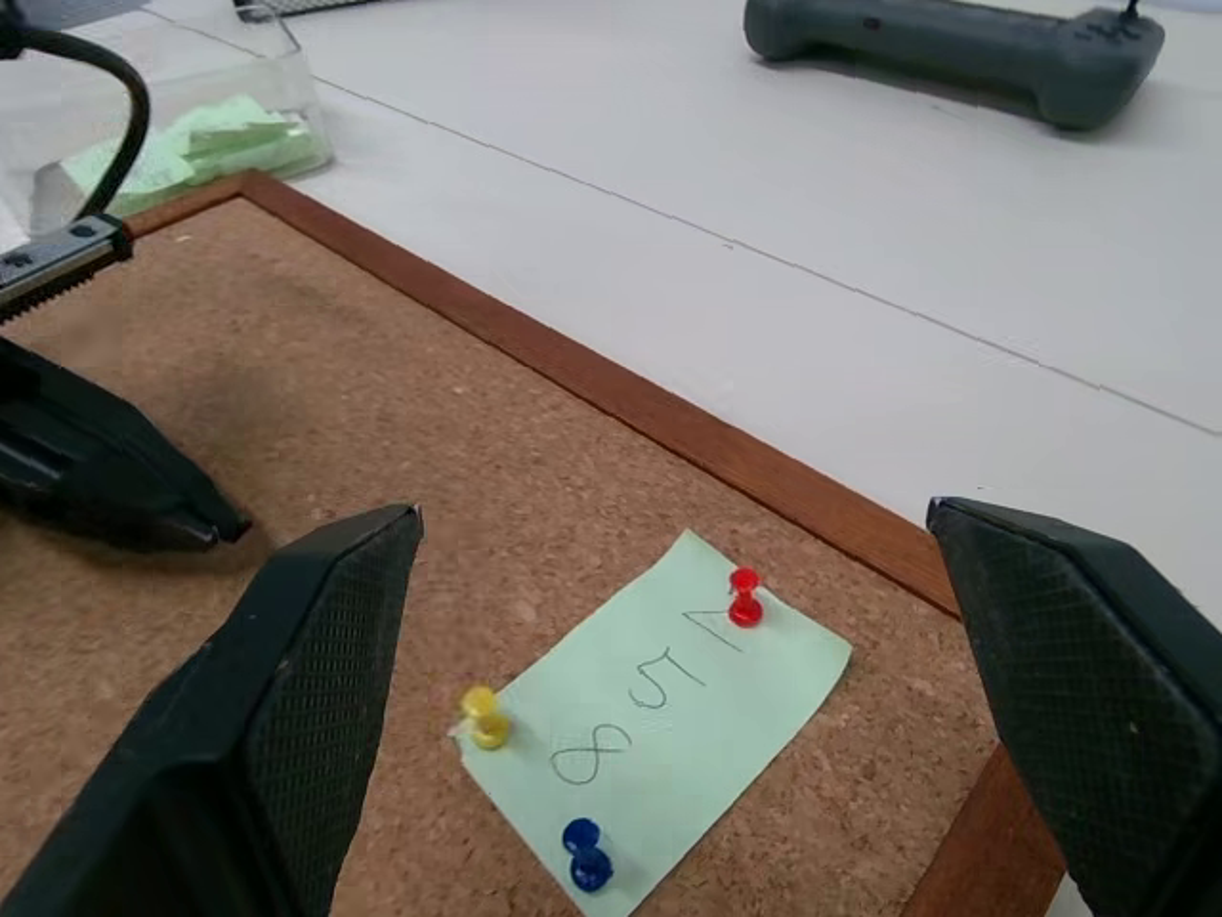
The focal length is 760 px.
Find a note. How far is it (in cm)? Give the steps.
Pixel: (657, 709)
Endpoints: (524, 837), (793, 608)
Apparent size = √((793 − 524)² + (837 − 608)²) = 353 px
Actual size ≈ 7.5 cm
Depth = focal length × actual size / apparent size = 760 × 7.5 / 353 = 16.1 cm
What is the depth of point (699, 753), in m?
0.150
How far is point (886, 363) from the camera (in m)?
0.249
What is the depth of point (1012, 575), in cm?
8.4
